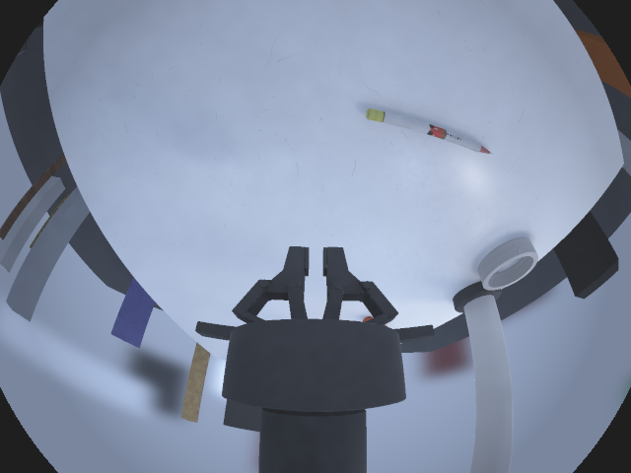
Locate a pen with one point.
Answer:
[425, 129]

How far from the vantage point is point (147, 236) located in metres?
0.240

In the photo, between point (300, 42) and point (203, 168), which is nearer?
point (300, 42)

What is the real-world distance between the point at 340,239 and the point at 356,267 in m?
0.054

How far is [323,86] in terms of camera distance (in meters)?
0.109

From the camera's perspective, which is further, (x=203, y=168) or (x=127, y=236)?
(x=127, y=236)

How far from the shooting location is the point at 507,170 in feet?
0.425

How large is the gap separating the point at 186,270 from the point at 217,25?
320mm

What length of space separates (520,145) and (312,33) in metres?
0.174

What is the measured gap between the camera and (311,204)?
182mm

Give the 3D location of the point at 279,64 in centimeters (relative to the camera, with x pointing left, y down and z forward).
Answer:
(2.1, -10.1, 9.9)

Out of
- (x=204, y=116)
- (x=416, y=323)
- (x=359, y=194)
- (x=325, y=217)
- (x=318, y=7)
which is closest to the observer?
(x=318, y=7)

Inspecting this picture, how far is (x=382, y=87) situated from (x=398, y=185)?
78 millimetres

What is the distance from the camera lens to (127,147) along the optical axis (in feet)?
0.449

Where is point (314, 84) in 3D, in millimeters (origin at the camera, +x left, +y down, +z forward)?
(1, -91, 108)

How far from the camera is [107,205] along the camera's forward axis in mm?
196

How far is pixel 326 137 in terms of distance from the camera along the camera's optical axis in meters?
0.136

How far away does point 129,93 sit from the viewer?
9.9 centimetres
